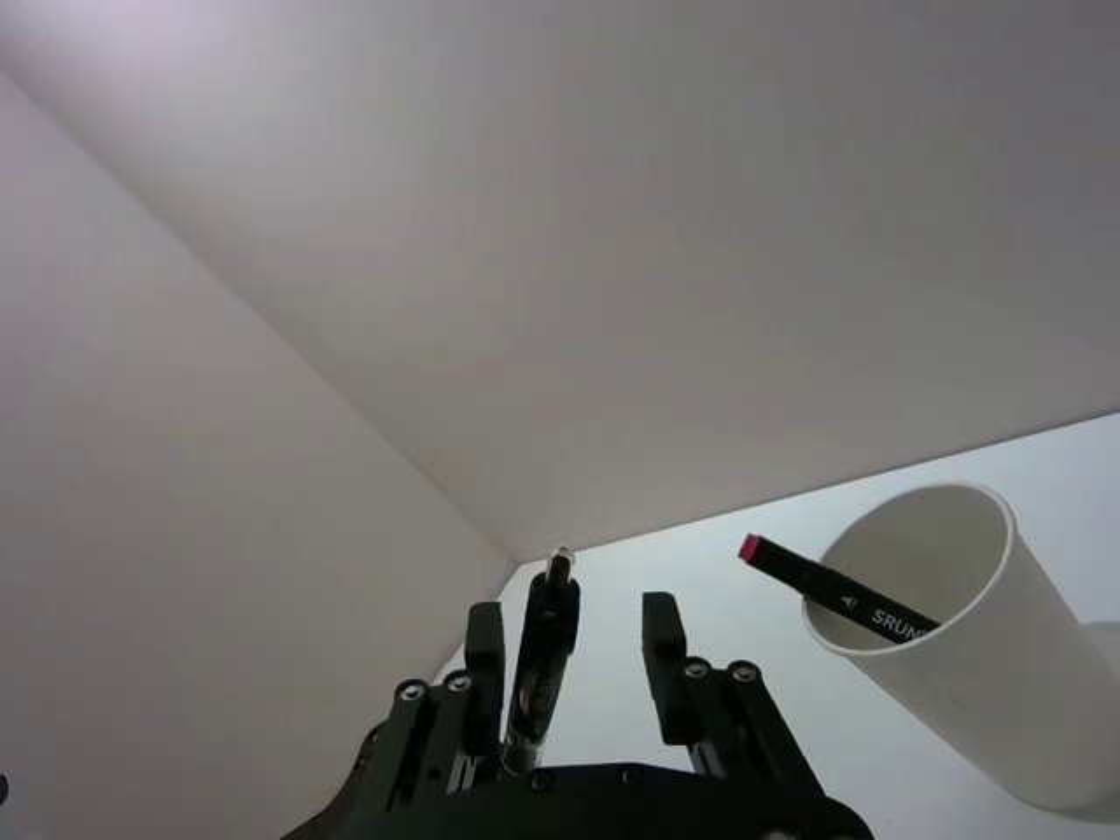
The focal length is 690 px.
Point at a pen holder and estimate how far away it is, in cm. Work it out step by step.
Location: (1008, 681)
Edges: (928, 726), (1046, 576)
Apparent size = √((1046 − 928)² + (726 − 576)²) = 191 px
Physical size ≈ 7.2 cm
Distance from the camera = focal length × physical size / apparent size = 690 × 7.2 / 191 = 26.0 cm
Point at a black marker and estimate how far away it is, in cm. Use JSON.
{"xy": [826, 587], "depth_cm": 27.9}
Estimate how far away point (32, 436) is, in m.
0.73
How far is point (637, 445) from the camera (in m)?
0.68
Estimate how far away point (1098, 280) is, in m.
0.36
